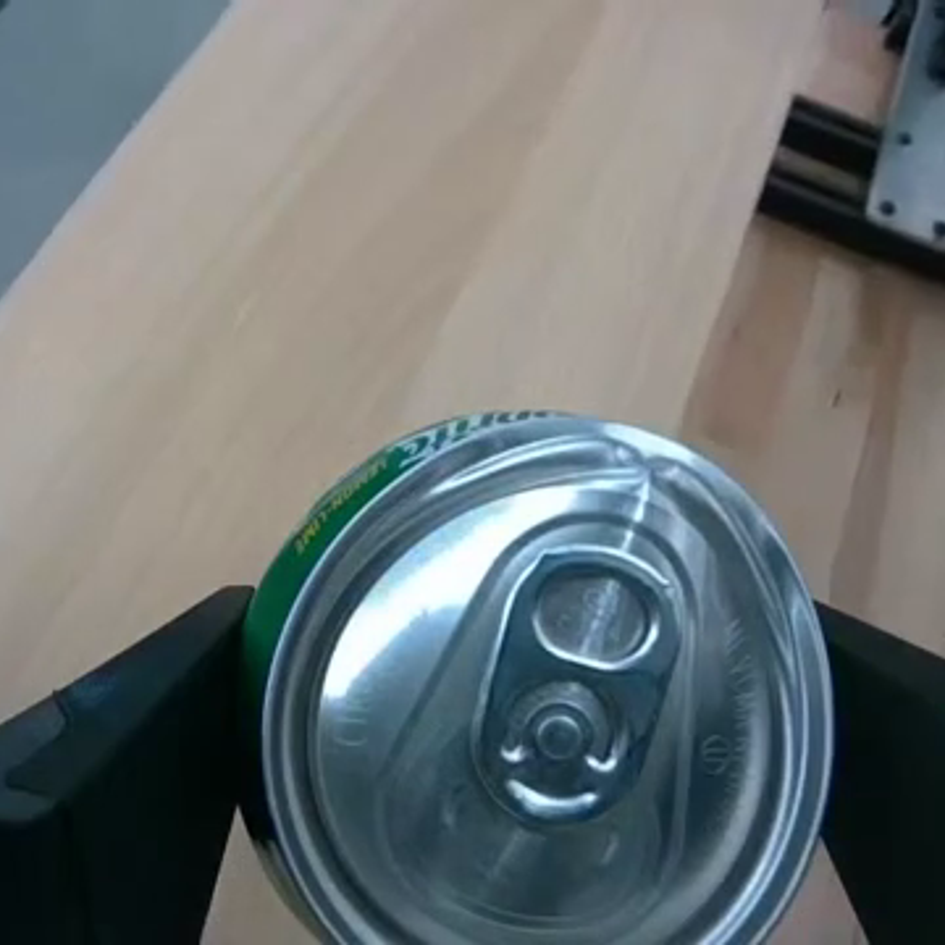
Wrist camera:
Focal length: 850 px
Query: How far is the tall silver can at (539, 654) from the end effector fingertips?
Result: 0.032 metres
